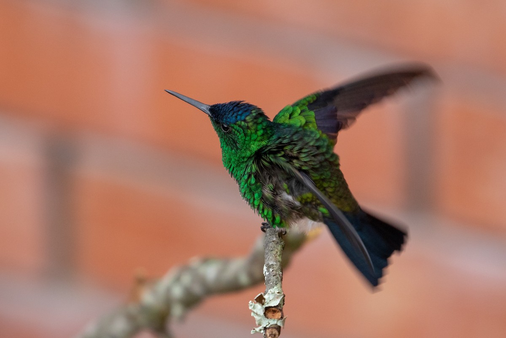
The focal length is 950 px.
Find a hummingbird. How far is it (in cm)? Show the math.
Position in the image: (309, 164)
Edge pixels: (171, 91), (394, 251)
Size in pixels = √((394 − 171)² + (251 − 91)²) = 274 px
True size ≈ 9.3 cm
Depth = focal length × true size / size in pixels = 950 × 9.3 / 274 = 32.2 cm
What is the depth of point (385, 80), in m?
0.333
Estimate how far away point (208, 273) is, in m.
0.331
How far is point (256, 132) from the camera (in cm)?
31.8
